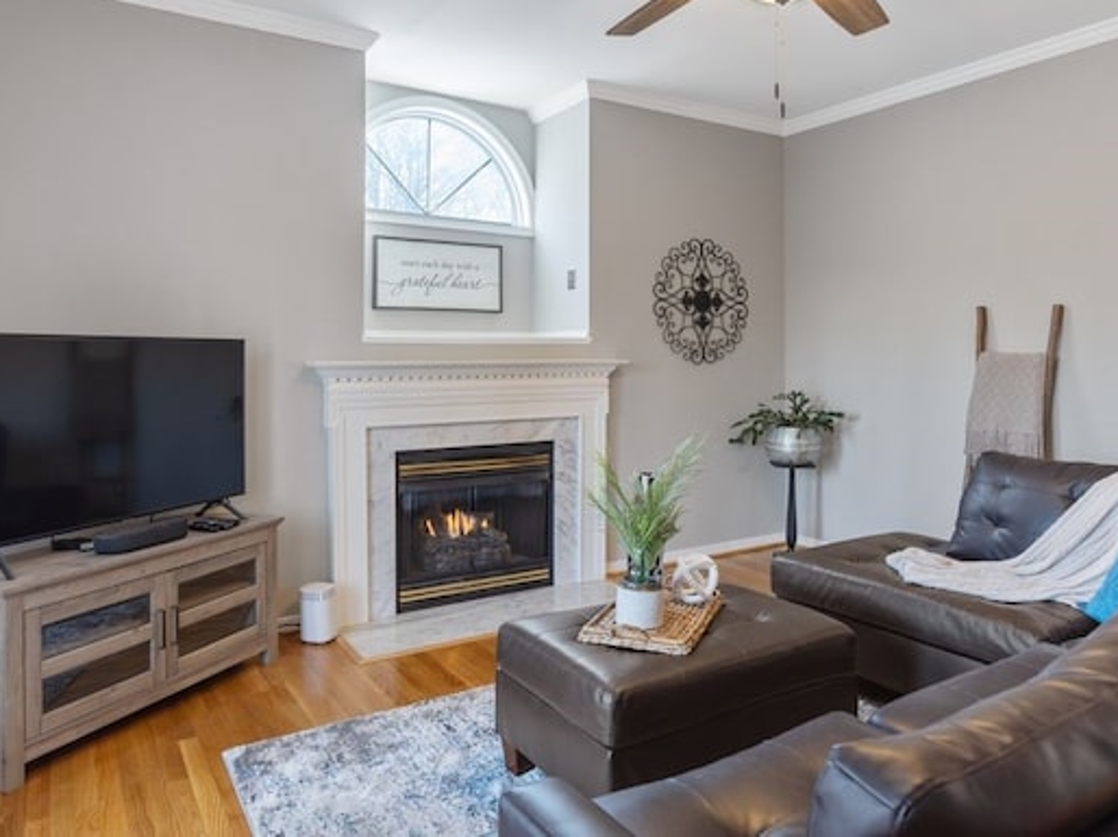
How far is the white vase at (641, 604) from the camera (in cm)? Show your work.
Edges: (614, 606), (663, 606)
Physical size ≈ 14.1 cm
Size in pixels = 663 - 614 = 49 px
Focal length ≈ 780 px
Distance = focal length * physical size / size in pixels = 780 * 14.1 / 49 = 224.4 cm
